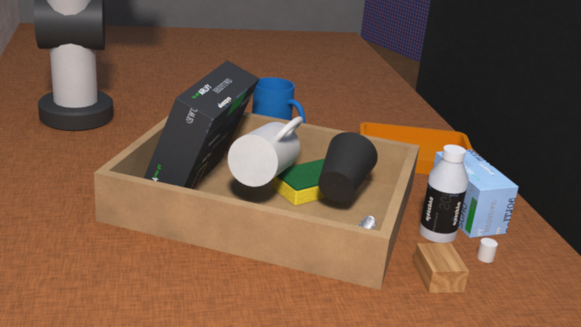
Prompt: What's the z-distance of the cylinder near <487, 250> from the camera?
[A] 43 centimetres
[B] 20 centimetres
[C] 93 centimetres
[D] 201 centimetres
Response: [C] 93 centimetres

Prompt: I'd like the distance from the camera to the block near <440, 268>.
[A] 85 centimetres
[B] 43 centimetres
[C] 168 centimetres
Response: [A] 85 centimetres

Prompt: which is nearer, the spot at <108, 8> or the mug near <264, 152>
[A] the mug near <264, 152>
[B] the spot at <108, 8>
Response: [A] the mug near <264, 152>

